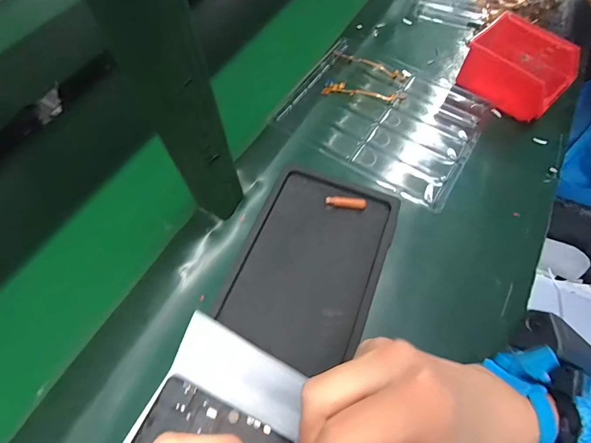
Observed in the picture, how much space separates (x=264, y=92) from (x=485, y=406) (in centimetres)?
58.6

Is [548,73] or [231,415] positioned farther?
[548,73]

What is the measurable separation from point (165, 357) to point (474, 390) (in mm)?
283

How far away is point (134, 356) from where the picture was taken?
342 mm

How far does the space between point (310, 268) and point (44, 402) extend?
0.967ft

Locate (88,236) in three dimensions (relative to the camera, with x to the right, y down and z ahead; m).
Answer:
(-0.264, 0.019, 0.428)

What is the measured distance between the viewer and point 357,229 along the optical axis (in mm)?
407

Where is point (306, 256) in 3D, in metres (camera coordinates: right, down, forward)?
(0.013, 0.041, 0.394)

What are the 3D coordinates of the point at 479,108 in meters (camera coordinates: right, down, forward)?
(0.278, -0.170, 0.507)

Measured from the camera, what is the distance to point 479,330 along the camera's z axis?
0.372 metres

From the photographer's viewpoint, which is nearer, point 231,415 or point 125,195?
point 231,415

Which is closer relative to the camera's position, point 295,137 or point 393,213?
point 393,213

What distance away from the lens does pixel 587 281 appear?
69.9 cm

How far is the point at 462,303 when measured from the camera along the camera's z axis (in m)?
0.384

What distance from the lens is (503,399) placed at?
20.6 cm

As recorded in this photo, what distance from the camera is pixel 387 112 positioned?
50.8 cm

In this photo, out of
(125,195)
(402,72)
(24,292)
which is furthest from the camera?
(402,72)

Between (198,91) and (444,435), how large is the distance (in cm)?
27.1

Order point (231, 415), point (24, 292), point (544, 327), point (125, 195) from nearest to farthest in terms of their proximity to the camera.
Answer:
point (544, 327) < point (231, 415) < point (24, 292) < point (125, 195)

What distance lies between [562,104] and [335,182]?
374 millimetres

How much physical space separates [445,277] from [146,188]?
40.6 cm

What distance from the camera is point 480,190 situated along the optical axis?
442 mm

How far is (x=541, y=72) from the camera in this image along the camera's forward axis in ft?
1.663
